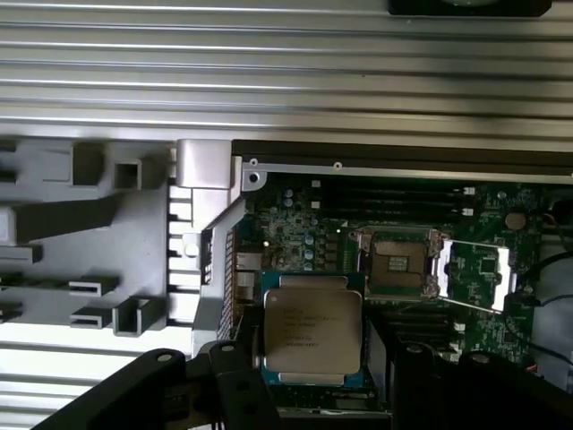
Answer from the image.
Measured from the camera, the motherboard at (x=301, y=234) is 0.36m away.
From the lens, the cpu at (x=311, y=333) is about 0.14m away.
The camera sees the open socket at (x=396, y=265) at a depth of 0.36m.
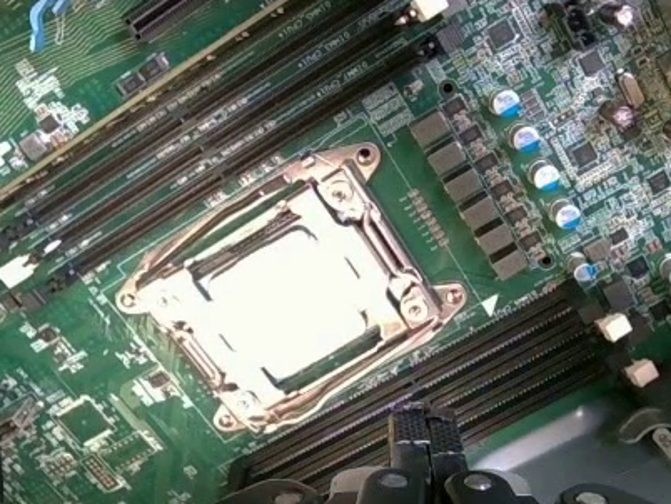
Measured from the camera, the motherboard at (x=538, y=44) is 0.19m away.
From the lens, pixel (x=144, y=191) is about 0.21m away.
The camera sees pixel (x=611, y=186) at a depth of 0.20m.
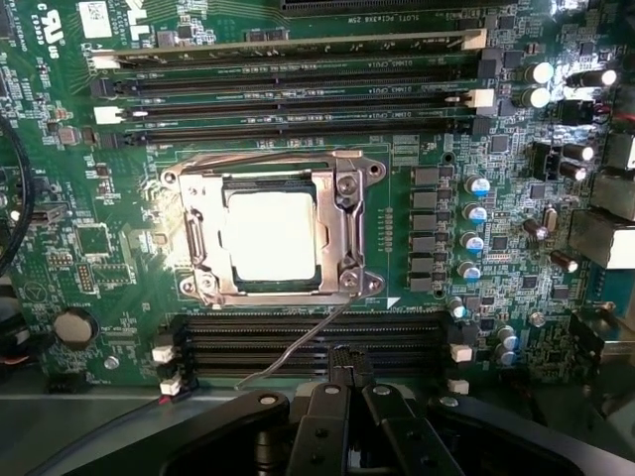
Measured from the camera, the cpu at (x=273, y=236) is 0.18m away.
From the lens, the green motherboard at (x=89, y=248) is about 0.20m away.
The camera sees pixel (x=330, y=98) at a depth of 0.16m.
